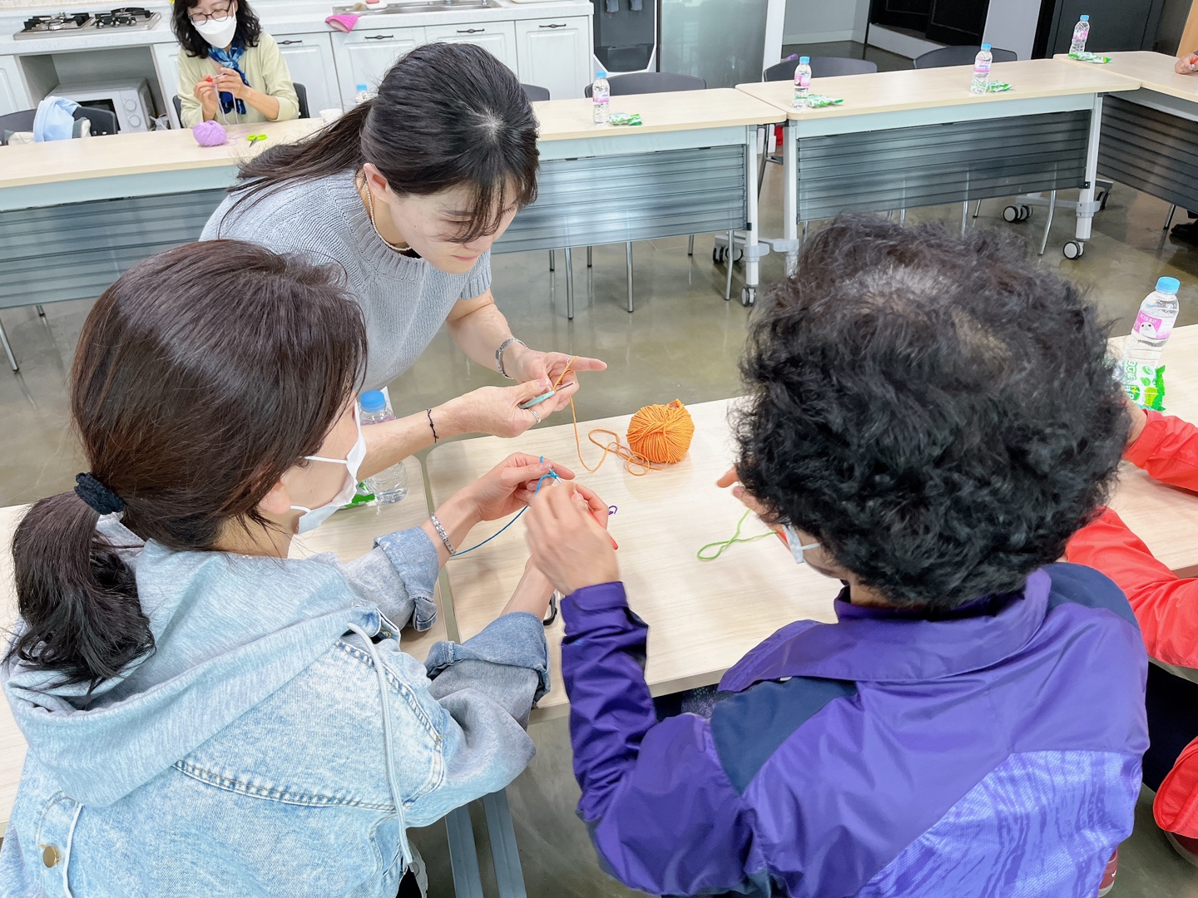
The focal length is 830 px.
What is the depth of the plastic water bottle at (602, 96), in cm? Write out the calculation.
Endpoints: (601, 67), (601, 125)
Actual size ~ 23.1 cm
Size in pixels = 125 - 67 = 58 px
Distance from the camera = focal length * actual size / size in pixels = 830 * 23.1 / 58 = 330.6 cm
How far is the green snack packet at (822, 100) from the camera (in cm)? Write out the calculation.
Endpoints: (806, 100), (842, 103)
Actual size ~ 15.1 cm
Size in pixels = sqrt((842 - 806)**2 + (103 - 100)**2) = 36 px
Distance from the camera = focal length * actual size / size in pixels = 830 * 15.1 / 36 = 348.1 cm
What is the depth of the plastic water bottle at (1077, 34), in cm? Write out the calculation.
Endpoints: (1085, 14), (1075, 53)
Actual size ~ 20.0 cm
Size in pixels = sqrt((1085 - 1075)**2 + (53 - 14)**2) = 40 px
Distance from the camera = focal length * actual size / size in pixels = 830 * 20.0 / 40 = 415.0 cm
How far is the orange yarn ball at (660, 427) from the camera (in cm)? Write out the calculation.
Endpoints: (627, 431), (694, 430)
Actual size ~ 12.2 cm
Size in pixels = sqrt((694 - 627)**2 + (431 - 430)**2) = 67 px
Distance from the camera = focal length * actual size / size in pixels = 830 * 12.2 / 67 = 151.1 cm
